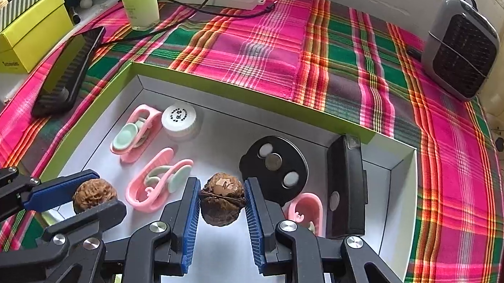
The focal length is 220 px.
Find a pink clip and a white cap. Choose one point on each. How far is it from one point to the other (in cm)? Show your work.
Pink clip: pixel (148, 192), depth ≈ 13.2 cm
White cap: pixel (180, 123), depth ≈ 15.6 cm
Offset across the image ≈ 4.7 cm
Depth offset = 15.6 − 13.2 = 2.4 cm
Straight-line distance = √(offset across the image² + depth offset²) = √(4.7² + 2.4²) = 5.3 cm
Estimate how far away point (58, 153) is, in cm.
13.3
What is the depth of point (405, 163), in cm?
11.7
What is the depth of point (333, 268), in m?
0.06
